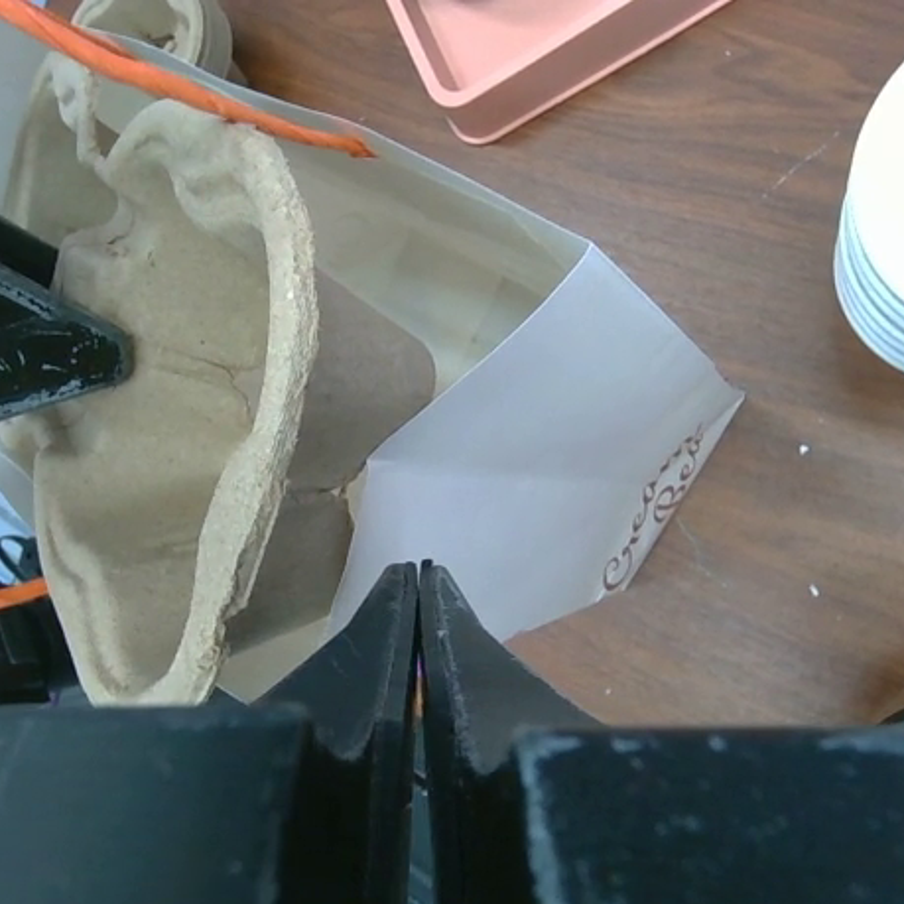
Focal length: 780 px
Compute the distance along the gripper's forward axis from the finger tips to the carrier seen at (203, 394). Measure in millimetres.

49

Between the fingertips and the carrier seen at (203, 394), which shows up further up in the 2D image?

the carrier seen at (203, 394)

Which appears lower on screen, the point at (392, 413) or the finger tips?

the finger tips

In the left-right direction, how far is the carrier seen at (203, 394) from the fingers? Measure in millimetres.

left by 50

